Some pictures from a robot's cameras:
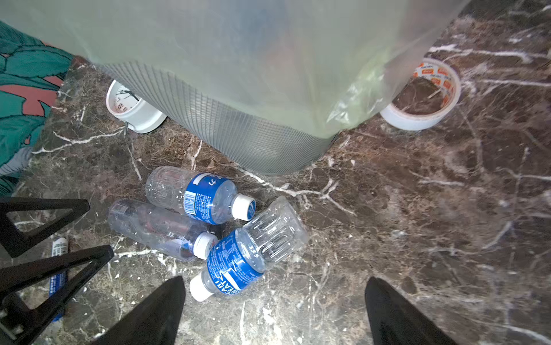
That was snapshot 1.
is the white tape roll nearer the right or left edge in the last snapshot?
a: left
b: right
b

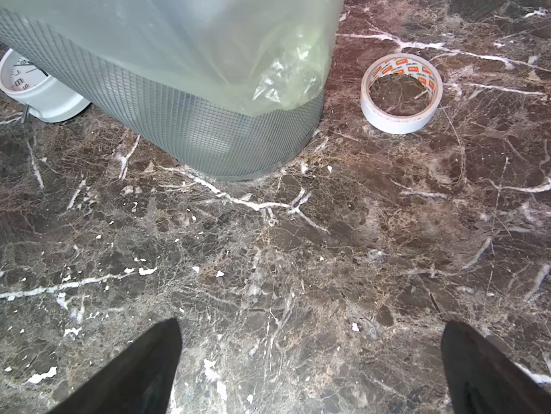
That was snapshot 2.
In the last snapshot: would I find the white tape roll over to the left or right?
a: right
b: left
a

